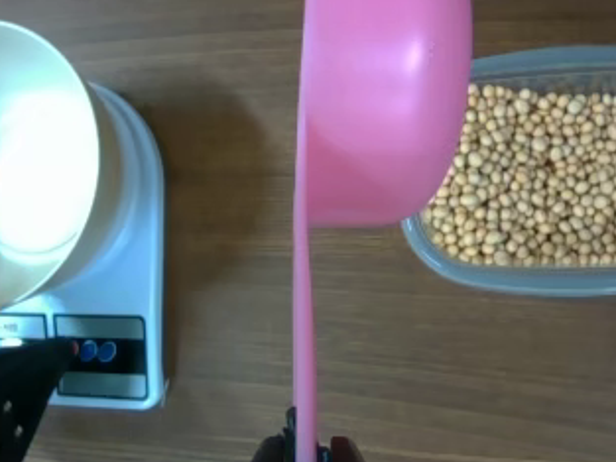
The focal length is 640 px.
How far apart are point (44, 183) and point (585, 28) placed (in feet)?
1.159

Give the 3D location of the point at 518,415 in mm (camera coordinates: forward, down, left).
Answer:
(373, 109, -124)

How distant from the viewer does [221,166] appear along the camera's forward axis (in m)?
0.428

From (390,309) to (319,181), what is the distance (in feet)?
0.970

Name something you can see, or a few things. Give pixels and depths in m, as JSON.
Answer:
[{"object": "pink scoop", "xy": [380, 59], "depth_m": 0.100}]

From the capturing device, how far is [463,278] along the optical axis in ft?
1.046

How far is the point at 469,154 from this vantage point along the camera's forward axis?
0.330m

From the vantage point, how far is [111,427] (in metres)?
0.429

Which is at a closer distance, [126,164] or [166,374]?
[126,164]

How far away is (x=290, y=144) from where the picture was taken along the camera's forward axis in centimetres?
41.9

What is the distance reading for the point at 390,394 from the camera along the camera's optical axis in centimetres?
39.0

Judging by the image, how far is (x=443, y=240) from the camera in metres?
0.326

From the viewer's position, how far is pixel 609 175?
1.105 ft

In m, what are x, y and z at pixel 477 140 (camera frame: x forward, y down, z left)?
(0.334, -0.047, -0.089)

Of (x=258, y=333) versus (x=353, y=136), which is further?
(x=258, y=333)

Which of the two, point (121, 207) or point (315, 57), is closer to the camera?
point (315, 57)

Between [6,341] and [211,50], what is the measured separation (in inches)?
9.52

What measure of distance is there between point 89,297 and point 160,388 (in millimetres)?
75
